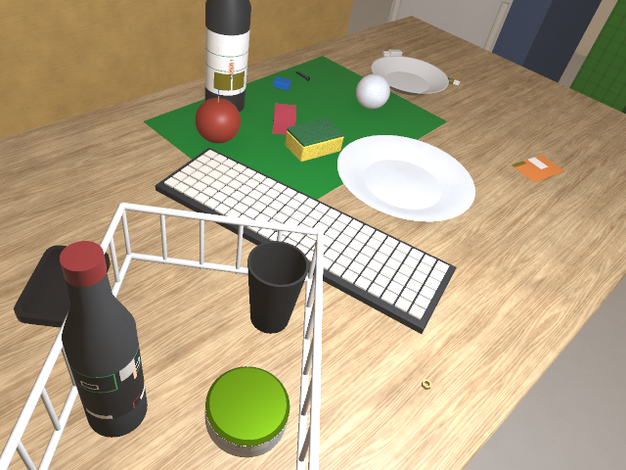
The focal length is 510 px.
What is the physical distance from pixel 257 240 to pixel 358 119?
40.8 cm

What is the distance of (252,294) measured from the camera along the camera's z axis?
56.6 centimetres

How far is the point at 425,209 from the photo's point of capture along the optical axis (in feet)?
2.686

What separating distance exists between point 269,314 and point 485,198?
1.556 feet

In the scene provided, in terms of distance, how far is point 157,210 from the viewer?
593mm

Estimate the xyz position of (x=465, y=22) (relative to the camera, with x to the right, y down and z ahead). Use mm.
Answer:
(570, -801, 1962)

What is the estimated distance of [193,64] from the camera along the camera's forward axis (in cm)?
126.7

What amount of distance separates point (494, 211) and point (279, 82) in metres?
0.486

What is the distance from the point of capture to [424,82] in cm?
114.1

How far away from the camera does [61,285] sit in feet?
1.985

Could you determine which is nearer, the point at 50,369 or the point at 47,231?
the point at 50,369

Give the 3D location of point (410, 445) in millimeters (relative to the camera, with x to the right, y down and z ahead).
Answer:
(101, 219, 539)

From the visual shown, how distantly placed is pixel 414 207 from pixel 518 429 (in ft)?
3.576

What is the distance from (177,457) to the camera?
1.602 feet

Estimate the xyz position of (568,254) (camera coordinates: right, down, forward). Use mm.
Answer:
(387, 29, 802)

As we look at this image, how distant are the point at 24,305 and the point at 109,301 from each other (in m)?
0.265

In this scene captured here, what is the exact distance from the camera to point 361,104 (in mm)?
1014

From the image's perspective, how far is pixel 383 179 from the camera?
86.0 centimetres

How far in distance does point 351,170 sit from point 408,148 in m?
0.136
